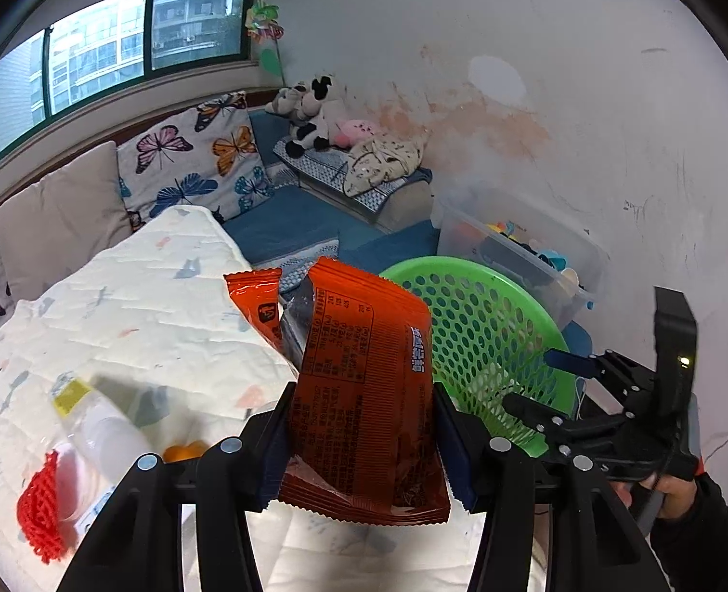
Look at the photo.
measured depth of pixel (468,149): 84 cm.
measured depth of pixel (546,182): 69 cm.
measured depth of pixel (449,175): 94 cm.
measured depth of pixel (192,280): 32 cm.
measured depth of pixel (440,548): 15 cm.
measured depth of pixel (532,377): 34 cm.
